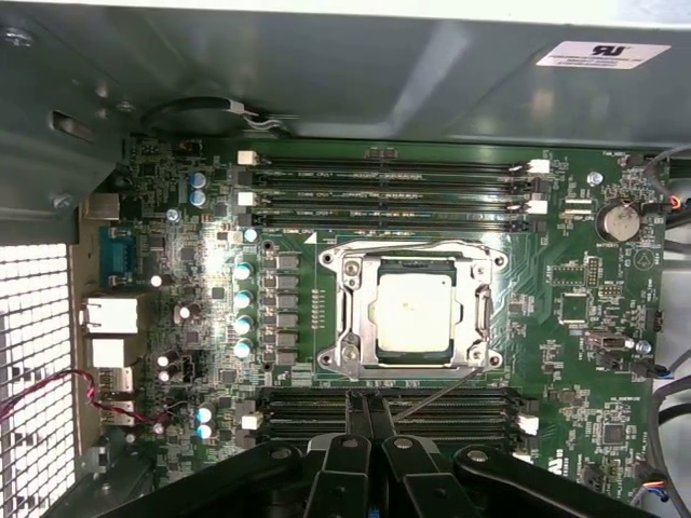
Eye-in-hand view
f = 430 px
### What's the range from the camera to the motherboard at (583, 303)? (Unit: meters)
0.244 meters

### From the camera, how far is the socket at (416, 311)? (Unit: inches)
9.1 inches

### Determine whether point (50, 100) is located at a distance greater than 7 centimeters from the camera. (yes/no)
Yes

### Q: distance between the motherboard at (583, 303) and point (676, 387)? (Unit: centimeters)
6.1 centimeters

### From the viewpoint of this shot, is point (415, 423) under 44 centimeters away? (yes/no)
Yes

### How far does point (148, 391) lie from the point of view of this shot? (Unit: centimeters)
23.7 centimeters

